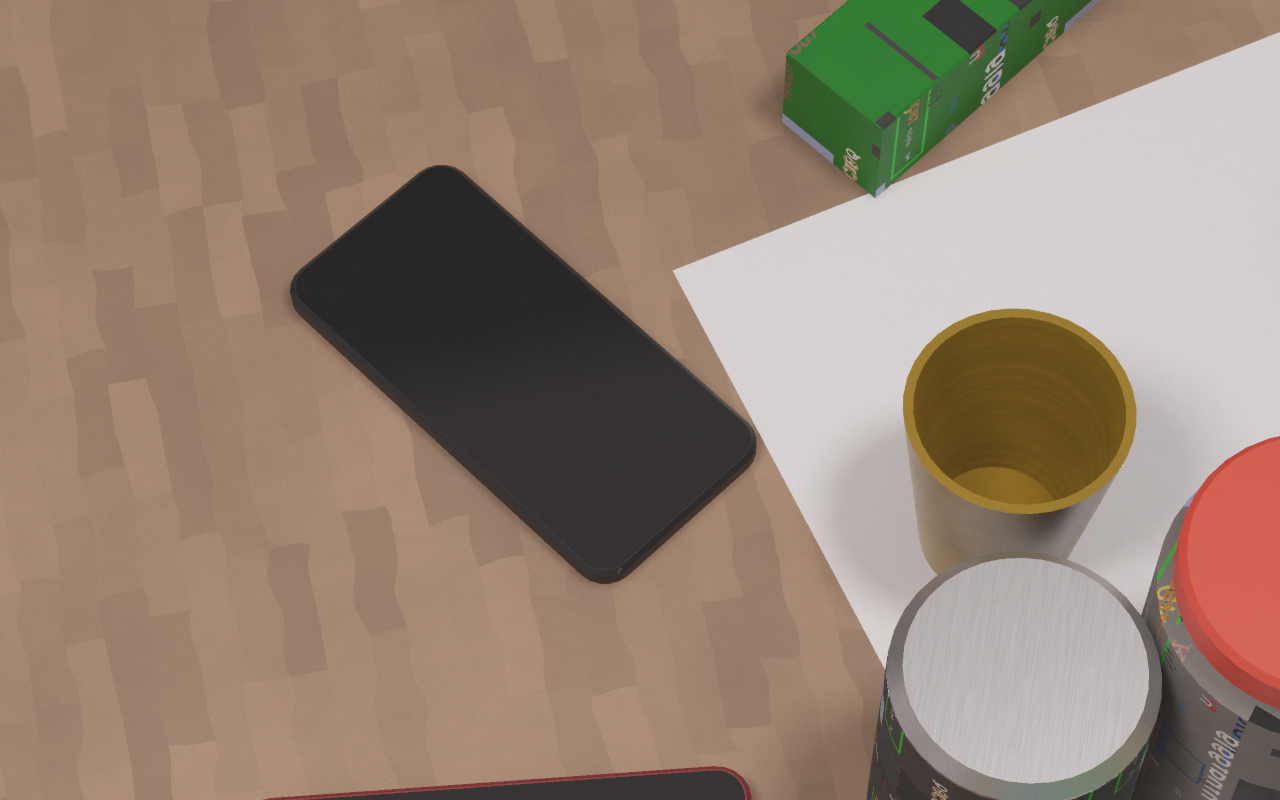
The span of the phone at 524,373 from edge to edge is 73 mm.
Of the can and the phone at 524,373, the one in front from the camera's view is the can.
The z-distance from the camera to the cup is 1048 mm.
